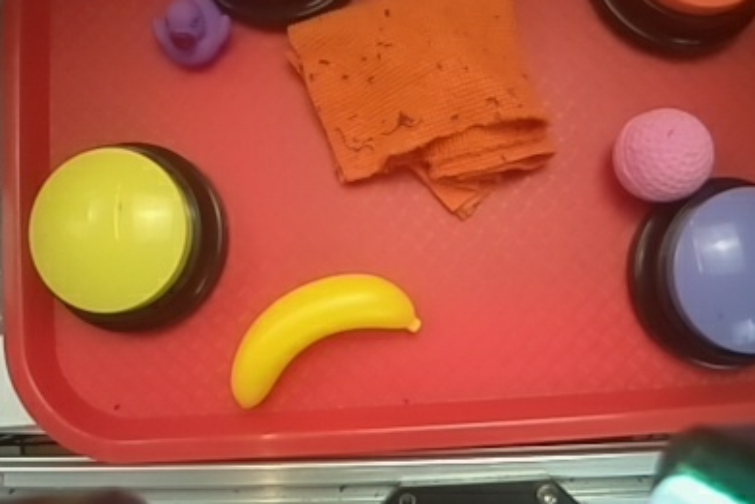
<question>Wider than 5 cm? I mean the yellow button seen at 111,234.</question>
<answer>yes</answer>
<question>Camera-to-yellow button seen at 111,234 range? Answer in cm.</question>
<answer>Measured from the camera, the yellow button seen at 111,234 is 26.3 cm away.</answer>
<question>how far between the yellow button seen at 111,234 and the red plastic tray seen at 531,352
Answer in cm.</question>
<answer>The actual distance between the yellow button seen at 111,234 and the red plastic tray seen at 531,352 is close to 19.3 cm.</answer>
